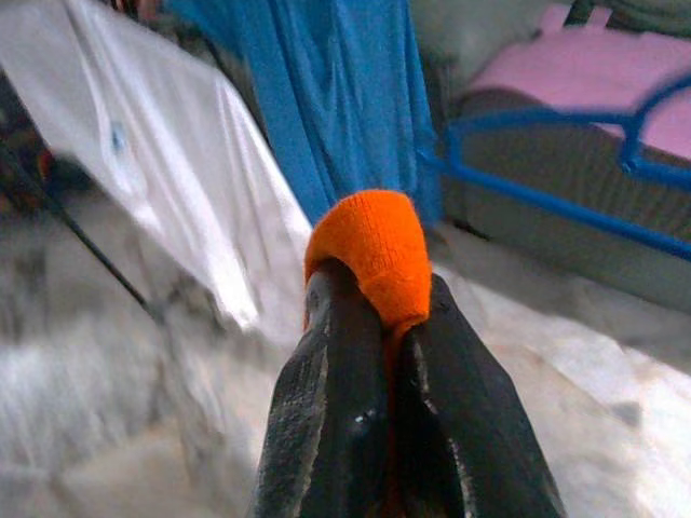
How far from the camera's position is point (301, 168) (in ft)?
2.80

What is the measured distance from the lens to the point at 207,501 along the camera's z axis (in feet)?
2.60

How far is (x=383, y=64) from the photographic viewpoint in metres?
0.77

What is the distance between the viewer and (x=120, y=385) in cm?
96.8

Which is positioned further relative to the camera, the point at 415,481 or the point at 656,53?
the point at 656,53

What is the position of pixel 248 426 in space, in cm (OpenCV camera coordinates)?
(-19.5, 33.8, 87.1)

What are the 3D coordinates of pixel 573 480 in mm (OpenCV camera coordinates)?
(393, 384, 742)

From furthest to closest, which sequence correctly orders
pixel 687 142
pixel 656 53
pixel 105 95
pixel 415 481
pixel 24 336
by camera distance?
pixel 24 336
pixel 656 53
pixel 687 142
pixel 105 95
pixel 415 481

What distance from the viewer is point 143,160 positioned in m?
0.57

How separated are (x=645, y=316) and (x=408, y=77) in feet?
2.32

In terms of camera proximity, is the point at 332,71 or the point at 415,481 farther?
the point at 332,71

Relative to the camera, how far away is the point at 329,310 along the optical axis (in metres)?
0.07

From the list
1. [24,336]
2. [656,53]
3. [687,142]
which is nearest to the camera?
[687,142]

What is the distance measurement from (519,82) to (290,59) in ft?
1.36

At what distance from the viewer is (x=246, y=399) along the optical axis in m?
0.91

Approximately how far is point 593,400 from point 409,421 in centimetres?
92.8

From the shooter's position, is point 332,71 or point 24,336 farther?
point 24,336

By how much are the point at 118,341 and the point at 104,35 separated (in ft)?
2.52

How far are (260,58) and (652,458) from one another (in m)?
0.97

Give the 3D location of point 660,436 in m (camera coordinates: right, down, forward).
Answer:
(0.565, 0.320, 0.773)

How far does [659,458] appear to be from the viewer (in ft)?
2.46

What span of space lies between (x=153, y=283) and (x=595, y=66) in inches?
45.57

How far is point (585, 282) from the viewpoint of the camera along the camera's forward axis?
0.95 m
